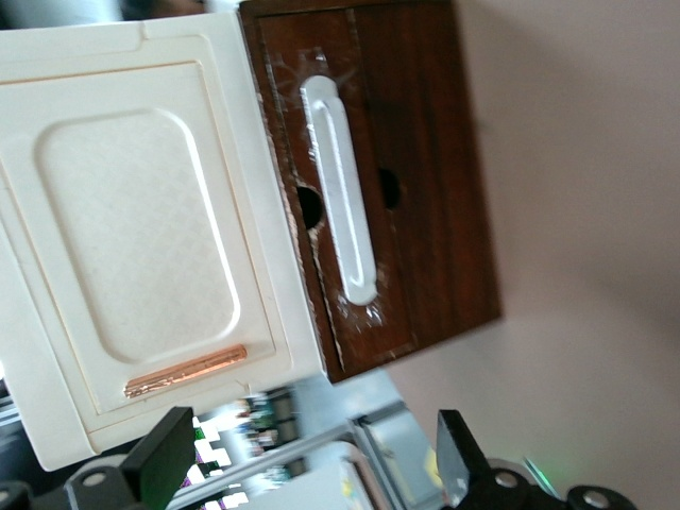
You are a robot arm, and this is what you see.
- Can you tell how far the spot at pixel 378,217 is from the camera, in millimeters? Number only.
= 400
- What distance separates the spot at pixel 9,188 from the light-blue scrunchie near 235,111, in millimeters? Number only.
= light-blue scrunchie not found
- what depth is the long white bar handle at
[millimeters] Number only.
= 373
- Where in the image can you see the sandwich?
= no sandwich in view
